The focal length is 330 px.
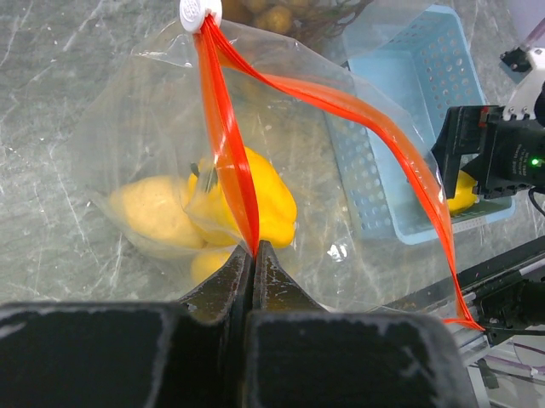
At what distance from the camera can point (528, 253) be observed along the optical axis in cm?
55.6

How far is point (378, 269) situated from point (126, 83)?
373 mm

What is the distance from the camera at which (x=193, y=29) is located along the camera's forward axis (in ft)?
0.402

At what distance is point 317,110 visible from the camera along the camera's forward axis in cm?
44.1

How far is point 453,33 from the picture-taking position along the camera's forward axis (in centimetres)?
45.7

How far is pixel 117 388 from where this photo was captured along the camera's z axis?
0.029m

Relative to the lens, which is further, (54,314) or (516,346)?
(516,346)

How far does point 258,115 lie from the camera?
0.408 m

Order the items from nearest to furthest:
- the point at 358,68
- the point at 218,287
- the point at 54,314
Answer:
the point at 54,314 < the point at 218,287 < the point at 358,68

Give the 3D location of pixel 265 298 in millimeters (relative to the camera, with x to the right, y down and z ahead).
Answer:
(-2, 23, 82)

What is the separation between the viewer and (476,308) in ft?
1.589

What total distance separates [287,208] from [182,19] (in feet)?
0.534

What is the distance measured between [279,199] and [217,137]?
13.7 cm

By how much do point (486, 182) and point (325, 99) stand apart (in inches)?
10.82

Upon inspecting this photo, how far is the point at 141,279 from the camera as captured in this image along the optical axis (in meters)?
0.328

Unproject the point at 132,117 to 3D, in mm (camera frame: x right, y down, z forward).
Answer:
(-147, -94, 350)

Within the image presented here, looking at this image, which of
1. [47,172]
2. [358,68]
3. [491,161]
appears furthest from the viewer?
[358,68]

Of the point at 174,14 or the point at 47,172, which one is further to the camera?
the point at 174,14

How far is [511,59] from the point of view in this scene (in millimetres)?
329

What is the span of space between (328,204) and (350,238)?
0.052 m

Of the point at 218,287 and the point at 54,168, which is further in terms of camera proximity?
the point at 54,168

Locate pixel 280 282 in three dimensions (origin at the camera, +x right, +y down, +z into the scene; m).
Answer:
(0.003, 0.021, 0.093)

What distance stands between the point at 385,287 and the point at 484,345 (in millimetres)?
190
